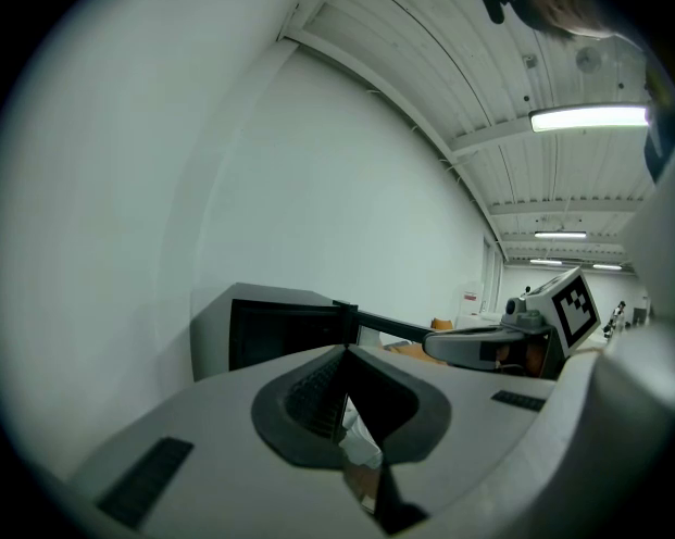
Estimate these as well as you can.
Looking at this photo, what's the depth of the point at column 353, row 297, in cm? approx. 100.9 centimeters
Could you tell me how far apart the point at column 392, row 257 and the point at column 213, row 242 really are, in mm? approx. 1097 millimeters
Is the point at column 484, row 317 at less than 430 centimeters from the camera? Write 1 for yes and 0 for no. 1
